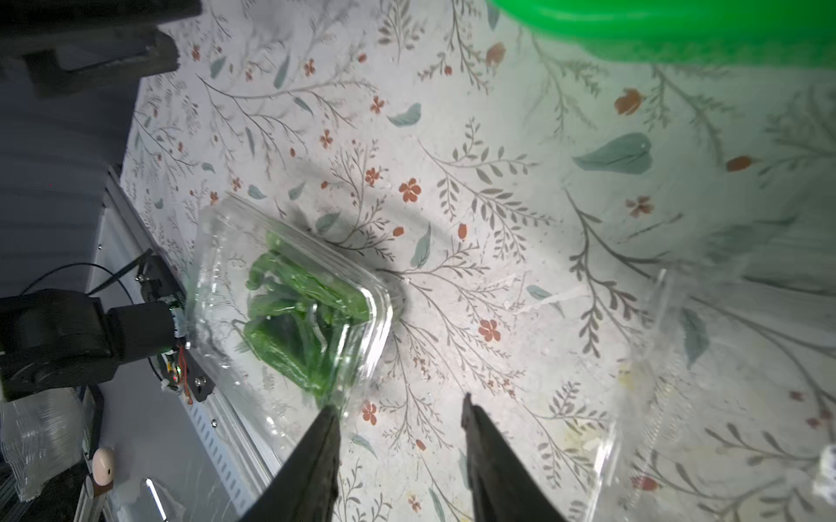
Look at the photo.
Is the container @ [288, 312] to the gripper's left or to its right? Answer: left
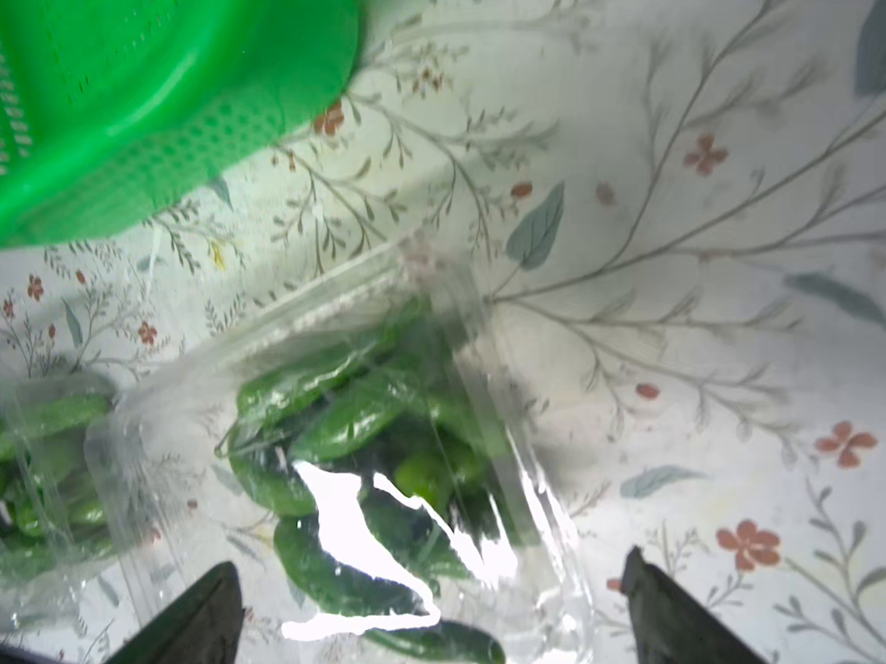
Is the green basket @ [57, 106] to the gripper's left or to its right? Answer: left
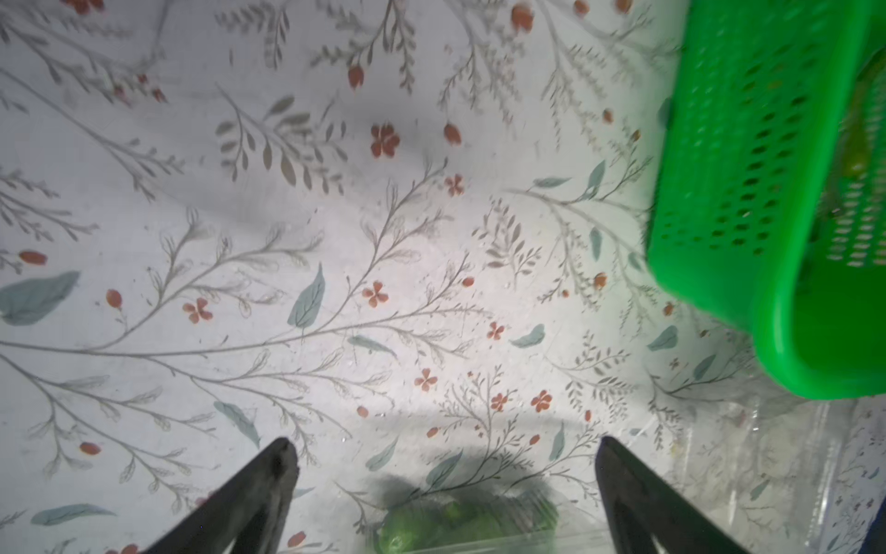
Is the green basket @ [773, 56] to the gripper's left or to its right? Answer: right
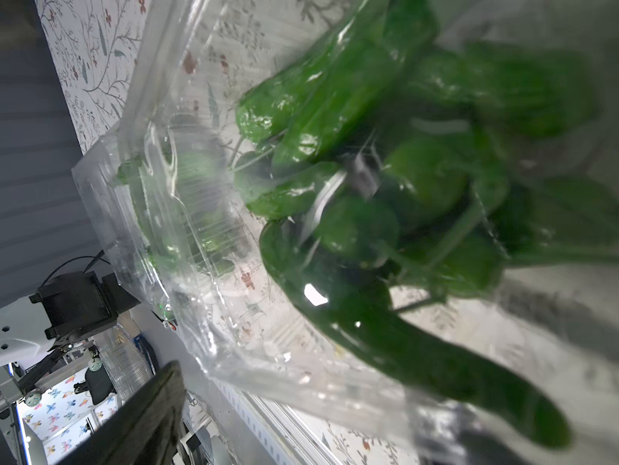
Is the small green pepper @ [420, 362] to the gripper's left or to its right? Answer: right
